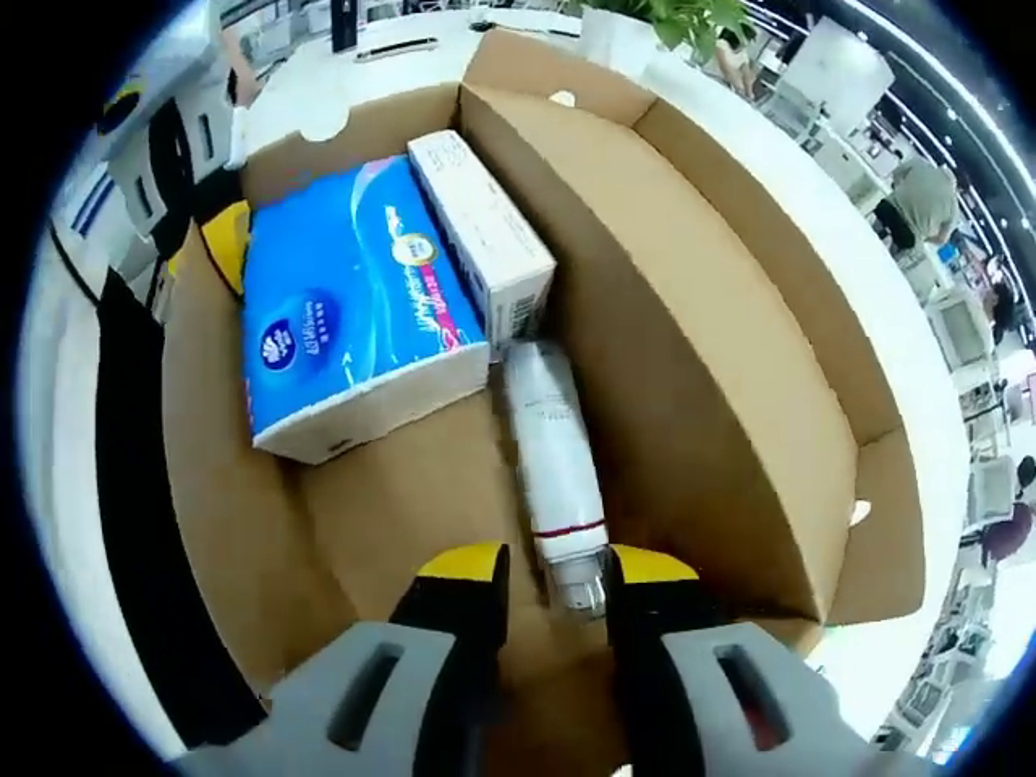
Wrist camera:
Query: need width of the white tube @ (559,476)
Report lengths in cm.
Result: 2.7 cm.
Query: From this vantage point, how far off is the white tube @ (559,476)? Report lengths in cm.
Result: 12.3 cm.
